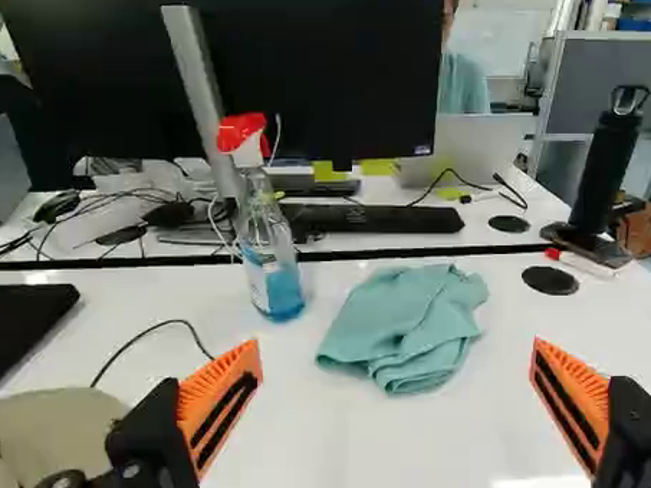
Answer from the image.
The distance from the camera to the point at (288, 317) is 503 millimetres.
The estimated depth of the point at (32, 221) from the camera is 888 millimetres.
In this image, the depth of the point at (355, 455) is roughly 307 millimetres.
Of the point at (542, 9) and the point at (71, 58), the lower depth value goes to the point at (71, 58).
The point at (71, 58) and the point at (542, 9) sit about 5514 millimetres from each other.
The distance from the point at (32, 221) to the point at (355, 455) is 918 millimetres.
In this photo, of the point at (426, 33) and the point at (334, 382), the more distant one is the point at (426, 33).
